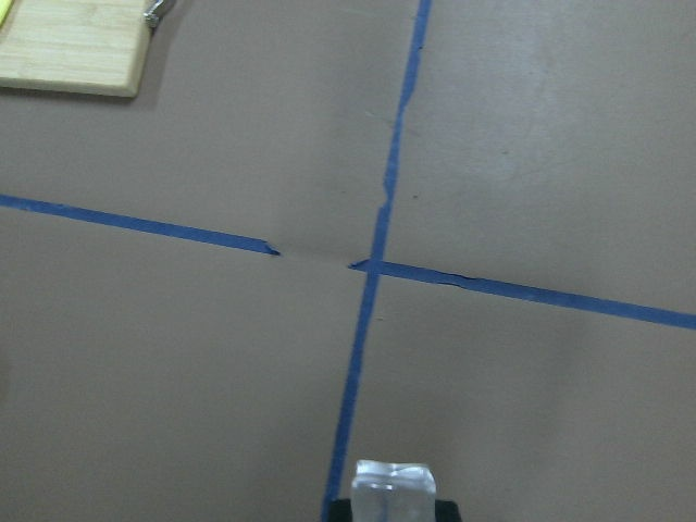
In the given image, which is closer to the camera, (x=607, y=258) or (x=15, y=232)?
(x=607, y=258)

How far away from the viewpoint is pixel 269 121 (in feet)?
1.31

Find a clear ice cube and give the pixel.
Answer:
(394, 489)

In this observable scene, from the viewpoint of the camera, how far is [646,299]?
0.34m

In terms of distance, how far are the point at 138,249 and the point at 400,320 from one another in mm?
212

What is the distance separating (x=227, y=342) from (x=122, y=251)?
4.50 inches

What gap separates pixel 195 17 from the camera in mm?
425

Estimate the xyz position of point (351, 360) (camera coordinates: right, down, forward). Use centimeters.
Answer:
(0.2, 7.3, 36.0)

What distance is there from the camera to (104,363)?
0.38 m

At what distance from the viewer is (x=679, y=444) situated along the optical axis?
325 mm

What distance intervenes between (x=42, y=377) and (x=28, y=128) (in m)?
0.21

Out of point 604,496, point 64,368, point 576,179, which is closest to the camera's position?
point 604,496

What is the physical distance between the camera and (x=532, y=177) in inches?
14.40

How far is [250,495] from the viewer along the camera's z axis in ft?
1.16

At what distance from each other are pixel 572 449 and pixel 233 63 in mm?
384

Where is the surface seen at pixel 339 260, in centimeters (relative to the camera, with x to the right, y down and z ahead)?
(-0.7, 0.1, 37.4)

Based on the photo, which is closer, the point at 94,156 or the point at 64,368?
the point at 64,368

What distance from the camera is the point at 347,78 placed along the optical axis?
0.40 metres
